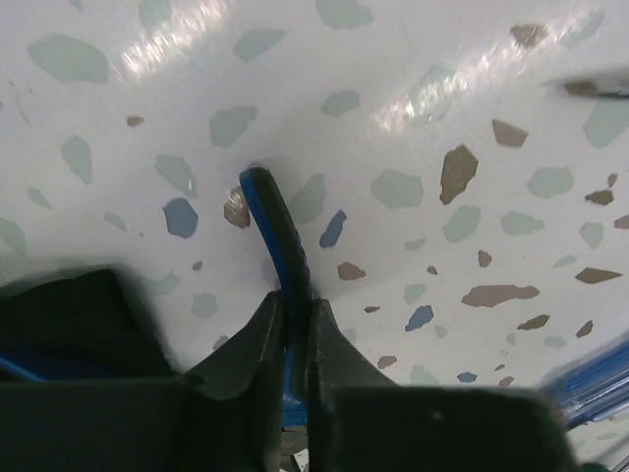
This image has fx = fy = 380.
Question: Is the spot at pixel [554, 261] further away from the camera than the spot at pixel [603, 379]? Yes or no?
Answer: no

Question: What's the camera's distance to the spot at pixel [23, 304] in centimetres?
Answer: 14.2 cm

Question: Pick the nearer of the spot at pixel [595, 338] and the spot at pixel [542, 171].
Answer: the spot at pixel [542, 171]

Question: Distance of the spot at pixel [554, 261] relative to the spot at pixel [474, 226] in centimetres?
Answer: 3.9 cm

